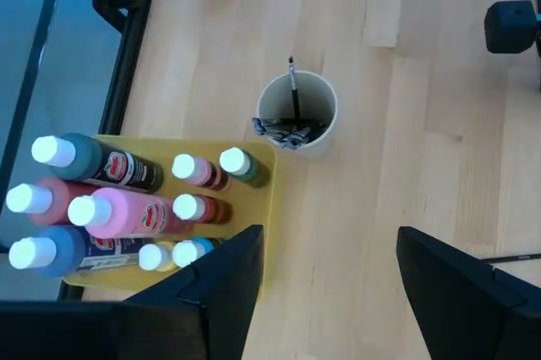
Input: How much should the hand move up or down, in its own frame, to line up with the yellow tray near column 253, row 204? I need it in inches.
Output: For the arm to point straight at the yellow tray near column 253, row 204, its up/down shift in gripper coordinates is 4.7 in down.
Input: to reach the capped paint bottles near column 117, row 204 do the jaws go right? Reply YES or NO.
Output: NO.
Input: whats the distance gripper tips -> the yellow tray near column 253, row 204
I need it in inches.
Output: It measures 13.0 in.
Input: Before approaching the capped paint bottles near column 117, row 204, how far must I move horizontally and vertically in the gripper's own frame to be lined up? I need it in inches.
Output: It's 7.2 in to the left and 2.7 in down.
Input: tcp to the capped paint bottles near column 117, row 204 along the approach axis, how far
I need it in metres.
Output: Approximately 0.185 m.
